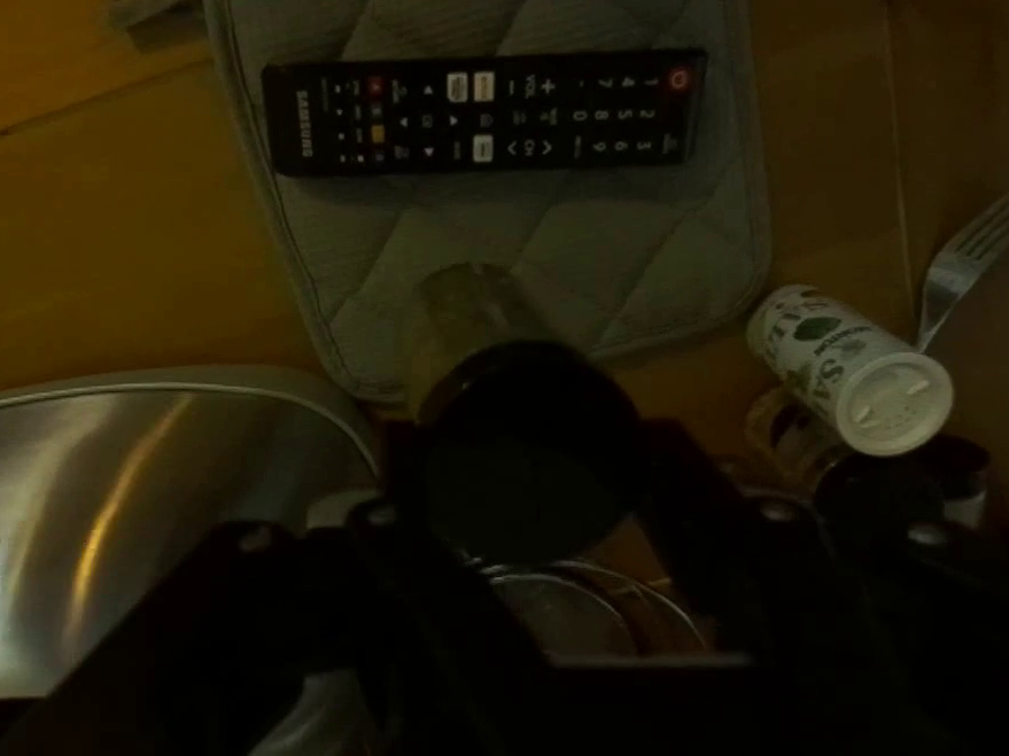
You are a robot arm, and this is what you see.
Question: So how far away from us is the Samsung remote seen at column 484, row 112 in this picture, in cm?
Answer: Approximately 33.1cm.

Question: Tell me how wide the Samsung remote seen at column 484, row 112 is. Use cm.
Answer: Approximately 4.2cm.

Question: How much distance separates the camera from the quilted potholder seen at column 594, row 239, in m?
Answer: Approximately 0.369m.

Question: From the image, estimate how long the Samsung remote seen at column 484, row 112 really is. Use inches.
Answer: Approximately 6.7in.

